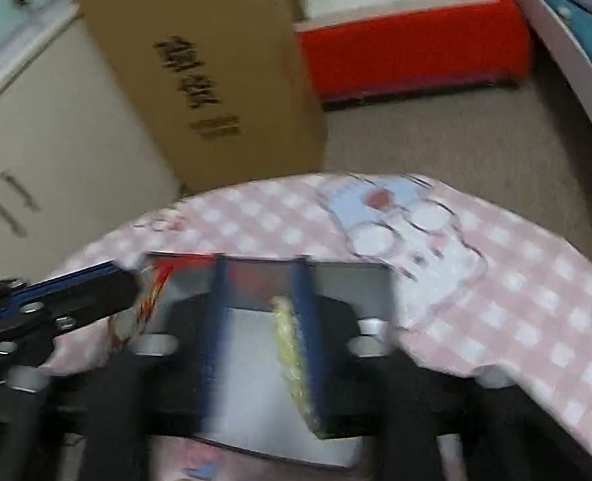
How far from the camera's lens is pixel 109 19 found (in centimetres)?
84.5

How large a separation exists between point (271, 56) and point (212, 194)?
71.5 centimetres

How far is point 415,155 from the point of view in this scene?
1253 millimetres

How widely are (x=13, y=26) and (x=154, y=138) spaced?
0.553 m

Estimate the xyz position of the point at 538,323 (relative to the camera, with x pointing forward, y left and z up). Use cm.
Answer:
(20.2, -13.6, -5.2)

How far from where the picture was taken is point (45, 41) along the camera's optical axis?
77.0 centimetres

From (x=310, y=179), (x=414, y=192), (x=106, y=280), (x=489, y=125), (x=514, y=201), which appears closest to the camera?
(x=106, y=280)

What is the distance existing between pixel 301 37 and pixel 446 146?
1.905ft

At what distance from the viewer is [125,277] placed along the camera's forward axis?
163mm

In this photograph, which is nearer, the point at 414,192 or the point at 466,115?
the point at 414,192

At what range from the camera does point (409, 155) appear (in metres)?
1.261

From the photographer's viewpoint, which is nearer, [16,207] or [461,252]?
[461,252]

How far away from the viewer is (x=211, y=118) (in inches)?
43.09

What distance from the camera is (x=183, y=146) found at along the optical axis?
119.9 cm

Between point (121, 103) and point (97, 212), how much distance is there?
1.066 feet

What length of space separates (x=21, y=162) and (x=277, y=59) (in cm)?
65.8

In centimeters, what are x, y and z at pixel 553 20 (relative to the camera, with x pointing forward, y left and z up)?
(85.6, -72.8, 55.1)

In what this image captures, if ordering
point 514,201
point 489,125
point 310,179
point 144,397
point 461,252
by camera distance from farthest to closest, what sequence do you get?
point 489,125 > point 514,201 > point 310,179 > point 461,252 > point 144,397

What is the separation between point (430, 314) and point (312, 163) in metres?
1.053

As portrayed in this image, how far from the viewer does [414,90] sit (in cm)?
133.3

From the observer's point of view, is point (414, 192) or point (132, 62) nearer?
point (414, 192)

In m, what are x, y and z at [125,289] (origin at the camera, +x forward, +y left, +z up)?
(0.162, 0.070, -0.022)

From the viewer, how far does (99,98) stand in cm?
96.3
